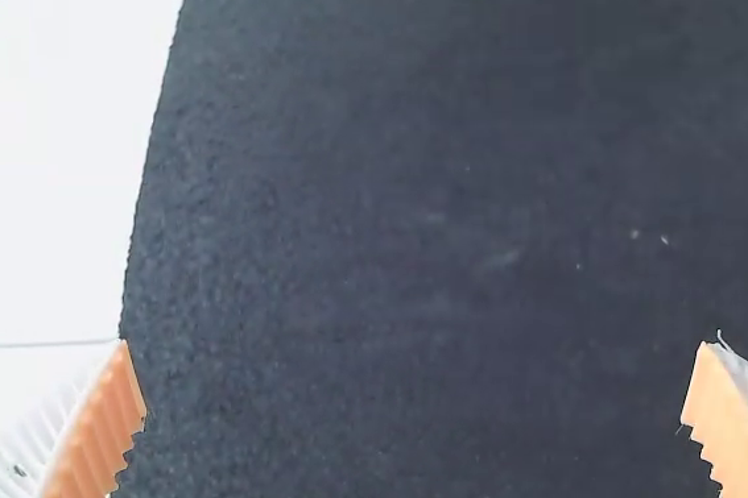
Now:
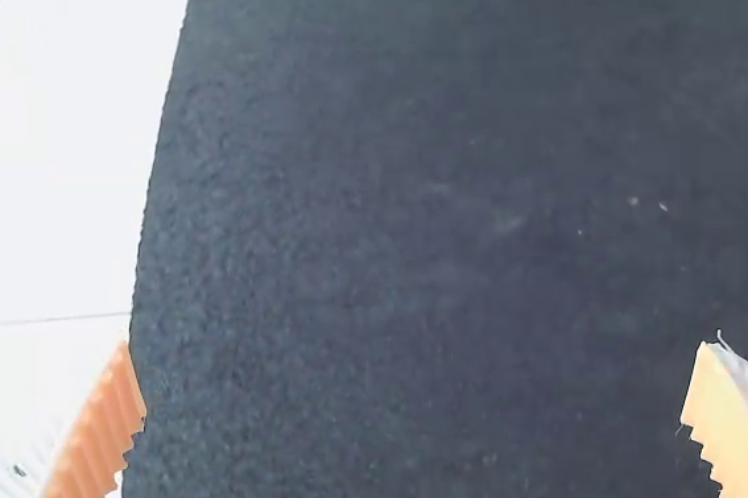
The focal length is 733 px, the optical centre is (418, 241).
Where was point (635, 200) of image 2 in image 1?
[635, 234]
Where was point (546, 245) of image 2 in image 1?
[543, 279]
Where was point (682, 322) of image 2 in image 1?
[682, 359]
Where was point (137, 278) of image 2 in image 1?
[124, 306]
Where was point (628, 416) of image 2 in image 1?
[624, 457]
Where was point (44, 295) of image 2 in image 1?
[31, 320]
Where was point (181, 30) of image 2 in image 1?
[171, 48]
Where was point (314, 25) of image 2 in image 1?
[306, 43]
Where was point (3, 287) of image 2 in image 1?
out of view
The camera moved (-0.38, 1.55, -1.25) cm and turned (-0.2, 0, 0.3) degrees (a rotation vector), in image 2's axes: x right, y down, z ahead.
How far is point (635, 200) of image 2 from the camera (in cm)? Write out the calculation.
In image 1: (635, 234)
Lens distortion: too large to triangulate
Depth ≈ 38.2 cm
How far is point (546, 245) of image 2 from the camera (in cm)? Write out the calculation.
In image 1: (543, 279)
Lens distortion: small
Without the rotation = (543, 279) rotated by (0.2, 0, -0.3) degrees = (543, 276)
Parallax in y = 276 − 245 = 31 px
Pixels from centre = 276 − 241 = 35 px
Depth = (focal length × move down − pixels from centre × move ahead) / parallax = (733 × 1.55 − 35 × (-1.25)) / 31 = (1136.15 − (-43.75)) / 31 = 1179.9 / 31 = 38.1 cm
